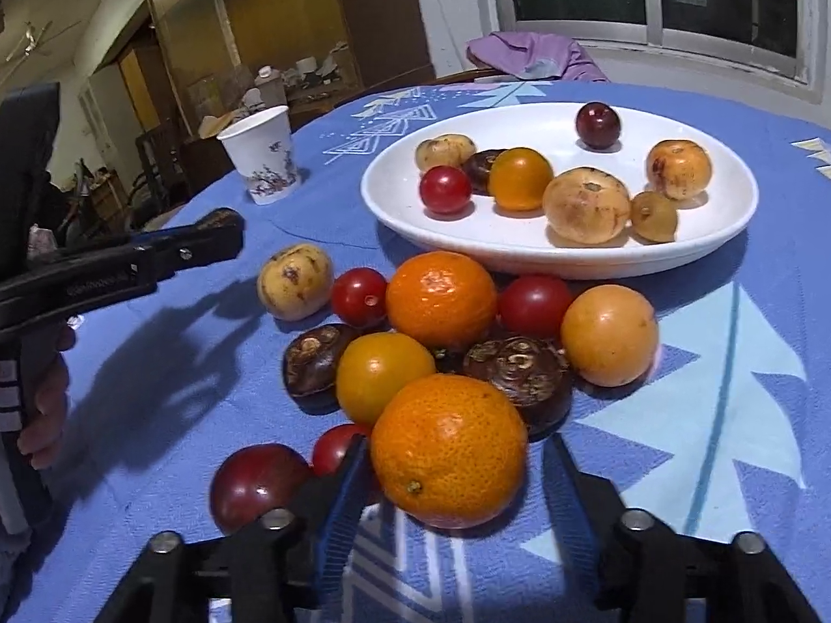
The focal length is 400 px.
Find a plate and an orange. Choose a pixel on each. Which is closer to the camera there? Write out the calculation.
Plate: at (498, 230), depth ~ 22.2 cm
Orange: at (448, 442), depth ~ 10.2 cm
Compare the depths: 10.2 < 22.2
Closer to the camera: orange
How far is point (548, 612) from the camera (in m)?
0.099
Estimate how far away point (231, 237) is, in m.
0.183
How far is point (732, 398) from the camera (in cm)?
13.5
